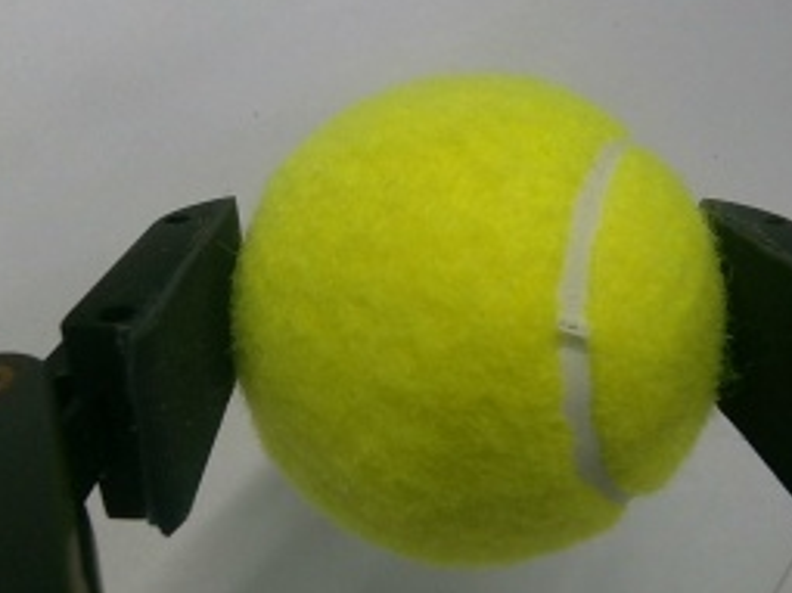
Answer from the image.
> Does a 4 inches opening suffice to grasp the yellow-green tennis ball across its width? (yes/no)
yes
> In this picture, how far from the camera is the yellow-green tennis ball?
Roughly 3.0 inches.
